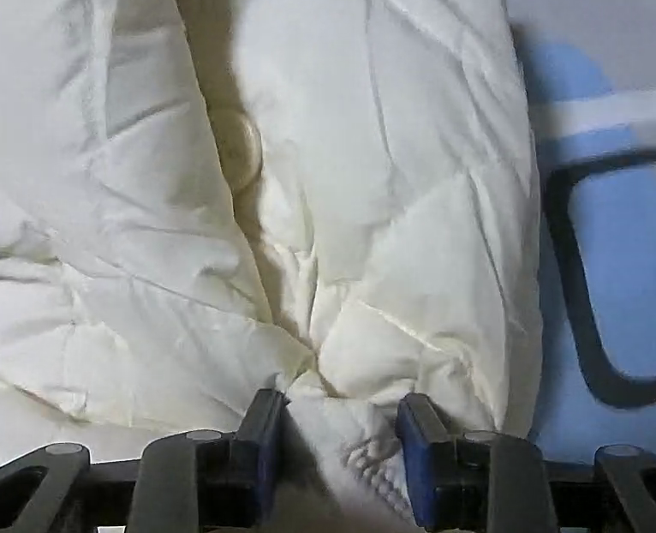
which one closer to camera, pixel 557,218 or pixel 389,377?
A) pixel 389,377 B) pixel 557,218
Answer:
A
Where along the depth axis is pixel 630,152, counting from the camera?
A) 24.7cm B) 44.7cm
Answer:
A
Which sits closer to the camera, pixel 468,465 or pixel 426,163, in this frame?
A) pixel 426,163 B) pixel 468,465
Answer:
B
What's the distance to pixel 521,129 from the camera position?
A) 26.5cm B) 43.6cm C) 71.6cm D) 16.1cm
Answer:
D
